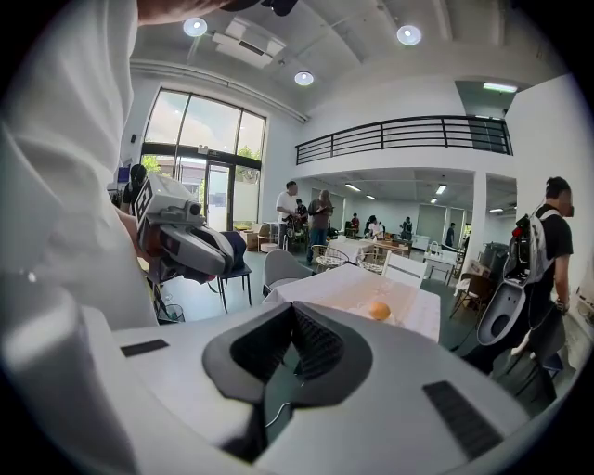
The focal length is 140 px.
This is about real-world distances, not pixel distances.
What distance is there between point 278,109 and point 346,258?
5.320 m

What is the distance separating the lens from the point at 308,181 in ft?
18.803

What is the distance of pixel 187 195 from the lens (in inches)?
7.87

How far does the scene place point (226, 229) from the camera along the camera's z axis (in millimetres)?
4196

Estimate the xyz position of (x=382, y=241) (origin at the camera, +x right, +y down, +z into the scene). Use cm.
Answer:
(245.6, 21.2, 362.1)

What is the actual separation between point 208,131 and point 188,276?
192.98 inches

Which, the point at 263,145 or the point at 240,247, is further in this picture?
the point at 263,145

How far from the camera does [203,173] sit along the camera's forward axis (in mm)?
3480

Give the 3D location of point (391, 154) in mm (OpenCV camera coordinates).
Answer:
(2253, -1896, 2703)

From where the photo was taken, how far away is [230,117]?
11.352 feet

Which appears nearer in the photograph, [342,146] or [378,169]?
[378,169]

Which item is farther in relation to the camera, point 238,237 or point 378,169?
point 378,169

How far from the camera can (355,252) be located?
2.112 metres

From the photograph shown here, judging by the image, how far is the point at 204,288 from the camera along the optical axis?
5.816 ft

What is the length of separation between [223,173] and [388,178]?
5053mm

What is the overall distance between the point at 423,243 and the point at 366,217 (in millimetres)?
2905

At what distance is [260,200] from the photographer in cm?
464.3

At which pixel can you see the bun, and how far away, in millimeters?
(378,311), 448 millimeters
